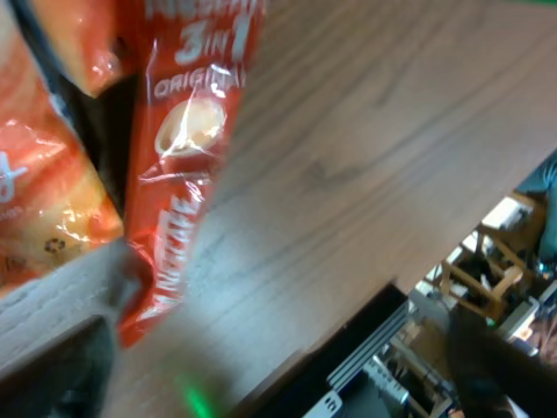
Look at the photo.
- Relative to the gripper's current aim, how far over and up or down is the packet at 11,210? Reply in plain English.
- Go 57 mm left and 37 mm up.
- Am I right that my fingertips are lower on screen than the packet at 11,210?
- Yes.
